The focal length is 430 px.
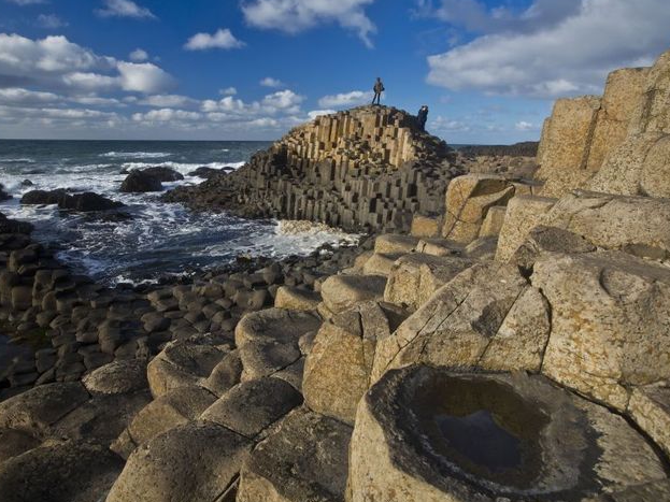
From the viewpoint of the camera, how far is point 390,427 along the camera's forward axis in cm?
232

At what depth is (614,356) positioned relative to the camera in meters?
2.64

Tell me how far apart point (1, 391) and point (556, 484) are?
343 inches

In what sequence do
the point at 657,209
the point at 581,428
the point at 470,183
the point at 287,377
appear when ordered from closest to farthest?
the point at 581,428
the point at 657,209
the point at 287,377
the point at 470,183

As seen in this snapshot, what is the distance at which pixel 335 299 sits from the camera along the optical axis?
6206mm

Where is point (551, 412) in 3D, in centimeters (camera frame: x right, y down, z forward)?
(132, 98, 261)

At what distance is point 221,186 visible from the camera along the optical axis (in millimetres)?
29281

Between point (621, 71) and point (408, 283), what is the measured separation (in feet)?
14.6

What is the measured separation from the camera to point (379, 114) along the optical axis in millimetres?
27991

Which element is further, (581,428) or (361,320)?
(361,320)

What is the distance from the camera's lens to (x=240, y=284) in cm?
1074

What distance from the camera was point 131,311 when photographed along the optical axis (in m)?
10.2

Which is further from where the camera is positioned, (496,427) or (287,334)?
(287,334)

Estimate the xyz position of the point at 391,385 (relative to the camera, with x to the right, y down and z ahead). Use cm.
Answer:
(36, 85, 271)

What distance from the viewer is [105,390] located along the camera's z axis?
610 cm

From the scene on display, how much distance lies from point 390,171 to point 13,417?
19952 millimetres

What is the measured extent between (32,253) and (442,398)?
46.4 ft

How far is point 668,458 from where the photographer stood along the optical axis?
2208 millimetres

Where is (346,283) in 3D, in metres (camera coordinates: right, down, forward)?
(0.17, 0.47, 6.20)

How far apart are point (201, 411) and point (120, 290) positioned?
827 cm

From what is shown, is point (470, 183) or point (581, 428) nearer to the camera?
point (581, 428)

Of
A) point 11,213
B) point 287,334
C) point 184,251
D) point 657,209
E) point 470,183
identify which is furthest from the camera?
point 11,213

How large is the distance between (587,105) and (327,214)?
14.3 metres
